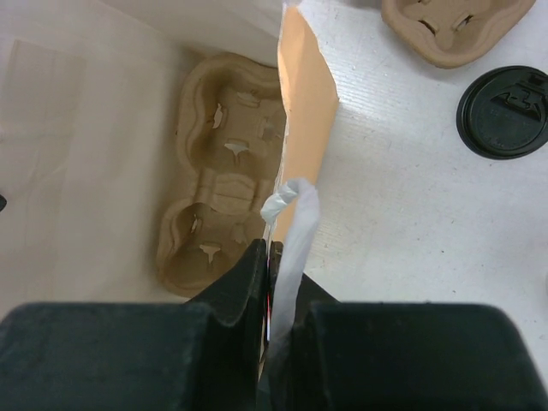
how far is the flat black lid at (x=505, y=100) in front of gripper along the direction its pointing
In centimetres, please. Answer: 20.2
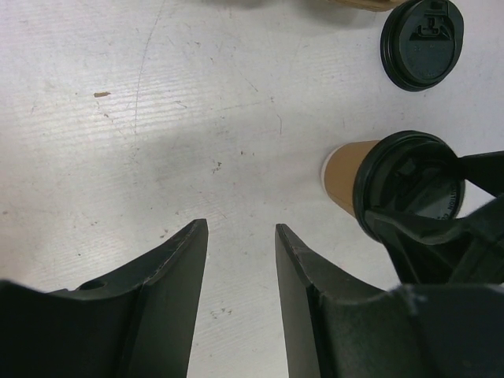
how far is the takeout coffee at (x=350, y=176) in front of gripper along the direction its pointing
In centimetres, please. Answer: 8.2
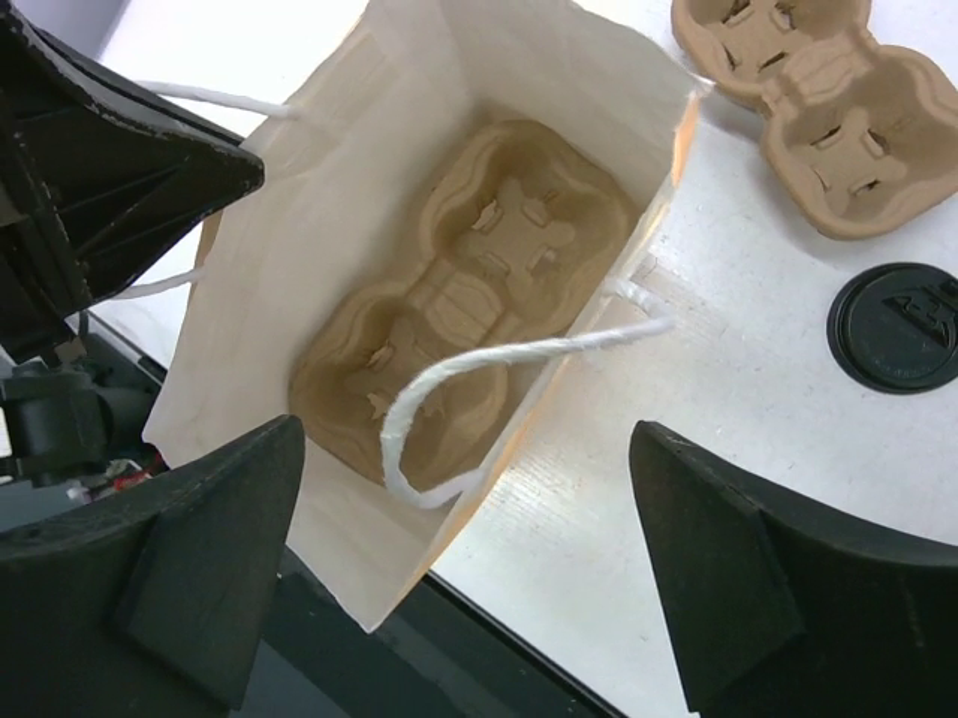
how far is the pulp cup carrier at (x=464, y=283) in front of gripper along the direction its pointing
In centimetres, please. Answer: 16.2
